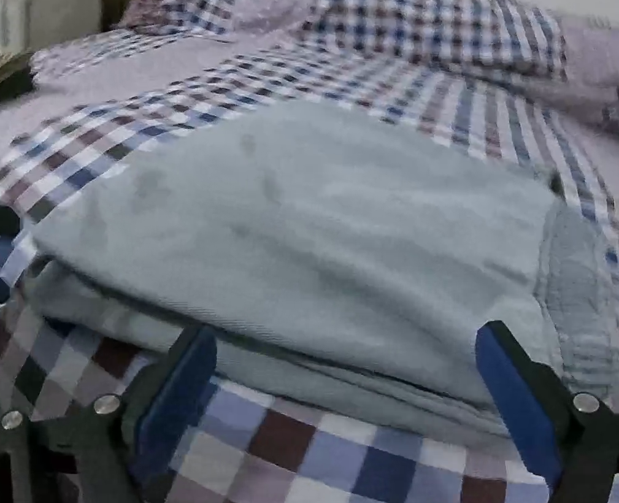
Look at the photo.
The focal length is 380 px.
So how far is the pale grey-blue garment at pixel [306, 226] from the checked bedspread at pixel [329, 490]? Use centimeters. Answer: Estimated: 14 cm.
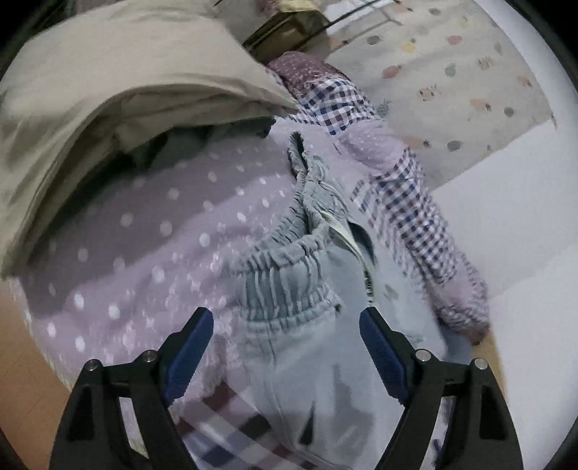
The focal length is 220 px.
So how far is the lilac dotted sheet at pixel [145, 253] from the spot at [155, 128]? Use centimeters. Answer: Estimated: 8 cm.
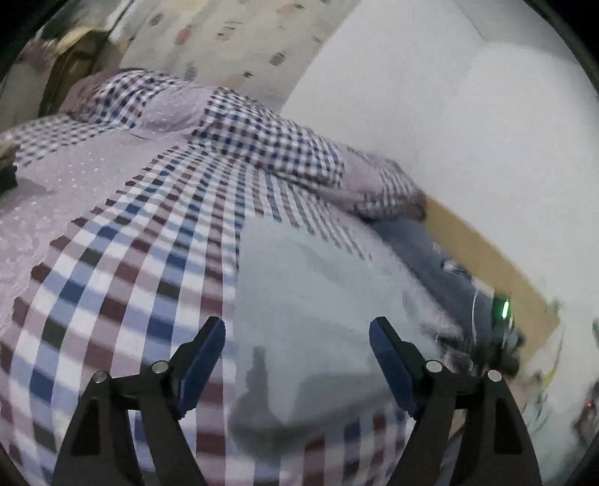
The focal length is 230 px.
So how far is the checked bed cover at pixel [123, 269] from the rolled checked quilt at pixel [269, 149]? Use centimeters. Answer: Estimated: 74 cm.
